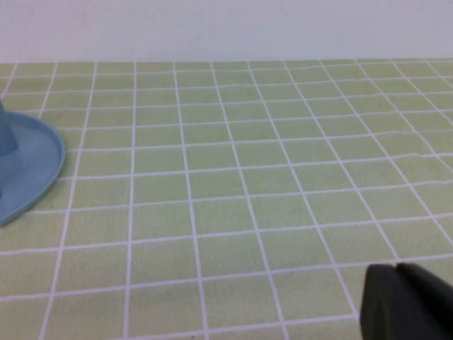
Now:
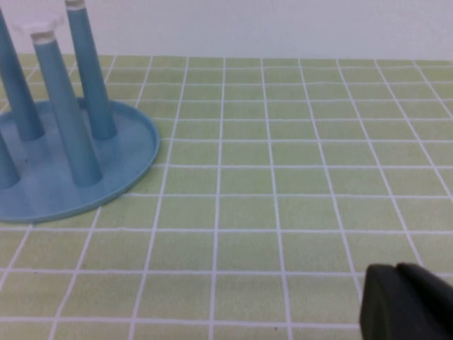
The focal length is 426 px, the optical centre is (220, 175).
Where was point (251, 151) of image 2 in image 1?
[165, 157]
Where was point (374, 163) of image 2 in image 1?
[285, 162]
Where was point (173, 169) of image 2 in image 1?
[82, 181]
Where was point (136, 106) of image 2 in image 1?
[40, 116]
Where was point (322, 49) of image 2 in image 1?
[232, 52]
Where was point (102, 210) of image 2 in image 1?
[3, 231]
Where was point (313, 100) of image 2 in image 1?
[227, 102]
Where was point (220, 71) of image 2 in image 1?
[131, 76]
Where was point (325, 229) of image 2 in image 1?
[241, 230]
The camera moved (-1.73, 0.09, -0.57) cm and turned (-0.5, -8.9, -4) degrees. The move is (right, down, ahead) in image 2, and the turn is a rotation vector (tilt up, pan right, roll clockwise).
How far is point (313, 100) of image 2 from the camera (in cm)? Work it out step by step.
In image 1: (227, 102)
Lens distortion: small
Without the rotation = (227, 102) rotated by (0.5, 8.9, 4) degrees = (299, 100)
Disparity in x = 299 - 313 = -14 px
Pixels from centre = 299 - 220 = 79 px
Depth = (focal length * move right - pixels from centre * move ahead) / disparity = (426 * (-1.73) - 79 * (-0.57)) / (-14) = (-736.98 - (-45.03)) / (-14) = -691.95 / (-14) = 49.4 cm
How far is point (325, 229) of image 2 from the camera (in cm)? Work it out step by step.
In image 1: (241, 230)
Lens distortion: small
Without the rotation = (241, 230) rotated by (0.5, 8.9, 4) degrees = (304, 231)
Disparity in x = 304 - 325 = -21 px
Pixels from centre = 304 - 220 = 84 px
Depth = (focal length * move right - pixels from centre * move ahead) / disparity = (426 * (-1.73) - 84 * (-0.57)) / (-21) = (-736.98 - (-47.88)) / (-21) = -689.1 / (-21) = 32.8 cm
